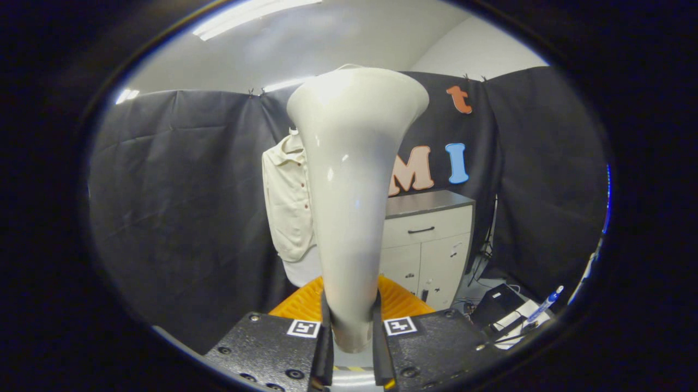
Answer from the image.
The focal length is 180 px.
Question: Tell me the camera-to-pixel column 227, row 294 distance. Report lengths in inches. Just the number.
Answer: 23.7

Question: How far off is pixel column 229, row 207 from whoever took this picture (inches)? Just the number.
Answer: 28.9

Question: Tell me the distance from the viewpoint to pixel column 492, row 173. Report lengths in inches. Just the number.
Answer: 37.3

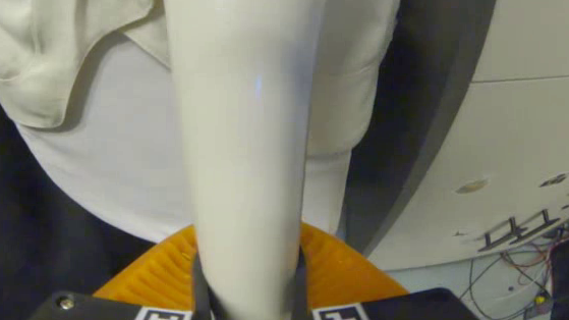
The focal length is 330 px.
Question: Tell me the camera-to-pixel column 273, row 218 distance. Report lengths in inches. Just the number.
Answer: 4.0

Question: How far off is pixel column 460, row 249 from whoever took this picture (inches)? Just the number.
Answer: 22.2

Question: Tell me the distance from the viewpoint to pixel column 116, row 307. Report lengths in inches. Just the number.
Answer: 3.0

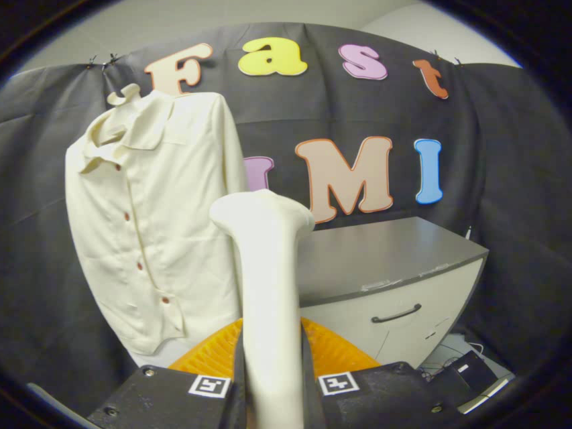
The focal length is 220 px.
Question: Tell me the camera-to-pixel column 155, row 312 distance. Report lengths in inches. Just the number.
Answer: 13.5

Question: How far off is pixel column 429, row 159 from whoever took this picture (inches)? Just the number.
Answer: 28.8

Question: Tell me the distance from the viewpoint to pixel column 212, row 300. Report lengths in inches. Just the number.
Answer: 13.2

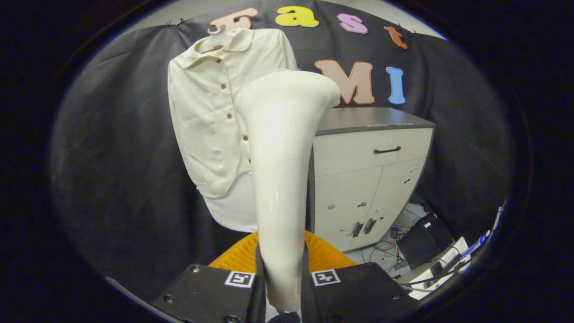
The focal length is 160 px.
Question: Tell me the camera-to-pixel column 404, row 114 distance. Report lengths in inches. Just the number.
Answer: 20.2

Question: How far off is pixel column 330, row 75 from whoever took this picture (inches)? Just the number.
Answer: 26.0

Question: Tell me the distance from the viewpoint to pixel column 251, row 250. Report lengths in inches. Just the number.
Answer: 3.8

